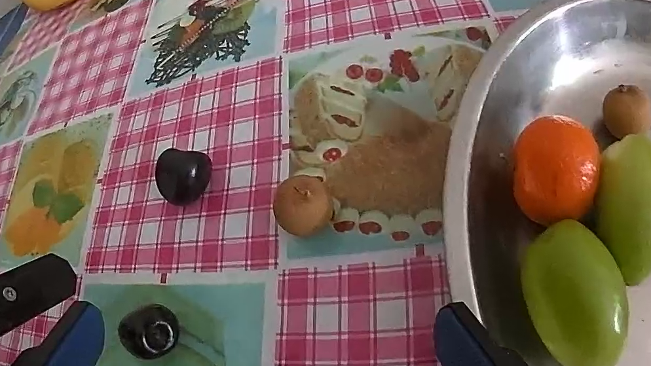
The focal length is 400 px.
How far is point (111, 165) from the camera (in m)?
0.248
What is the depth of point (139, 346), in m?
0.163
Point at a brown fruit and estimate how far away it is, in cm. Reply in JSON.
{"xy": [302, 206], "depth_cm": 15.8}
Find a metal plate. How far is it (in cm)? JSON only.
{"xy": [575, 47], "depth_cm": 13.9}
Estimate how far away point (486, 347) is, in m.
0.079
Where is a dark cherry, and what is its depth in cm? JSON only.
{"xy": [182, 174], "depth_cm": 19.2}
